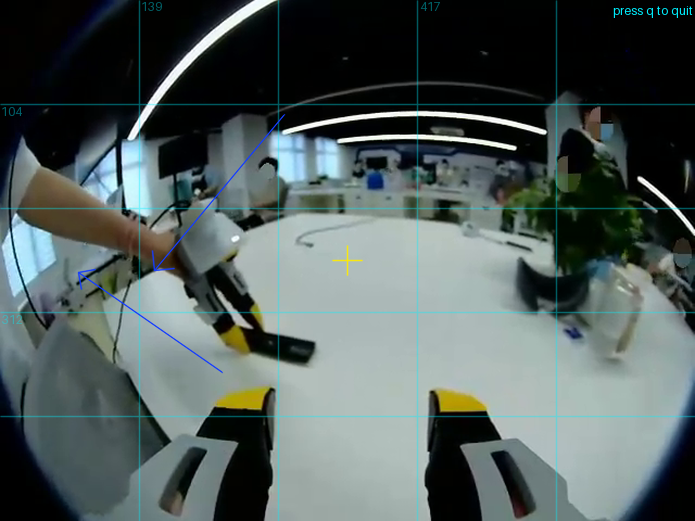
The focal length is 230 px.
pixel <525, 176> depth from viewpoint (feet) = 10
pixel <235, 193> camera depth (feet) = 10
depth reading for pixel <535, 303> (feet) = 1
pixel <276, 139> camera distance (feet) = 13
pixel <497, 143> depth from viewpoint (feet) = 11
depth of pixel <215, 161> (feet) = 10
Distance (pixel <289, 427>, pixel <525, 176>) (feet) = 16
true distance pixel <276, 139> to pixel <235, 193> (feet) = 6
